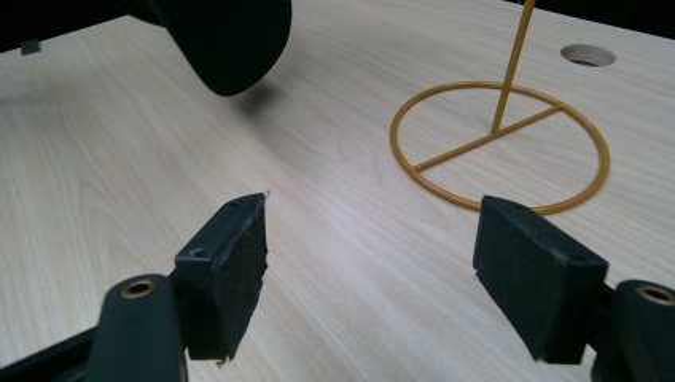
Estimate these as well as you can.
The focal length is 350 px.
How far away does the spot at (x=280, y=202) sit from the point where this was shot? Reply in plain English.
About 24.5 centimeters.

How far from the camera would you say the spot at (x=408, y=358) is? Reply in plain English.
16.9 centimeters from the camera.

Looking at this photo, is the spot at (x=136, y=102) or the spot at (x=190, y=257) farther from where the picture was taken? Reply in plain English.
The spot at (x=136, y=102).

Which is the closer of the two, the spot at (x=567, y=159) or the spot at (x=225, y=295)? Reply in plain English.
The spot at (x=225, y=295) is in front.

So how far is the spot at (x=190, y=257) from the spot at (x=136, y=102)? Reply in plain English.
About 35.5 centimeters.

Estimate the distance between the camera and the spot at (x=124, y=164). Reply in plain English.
Its depth is about 28.7 centimeters.

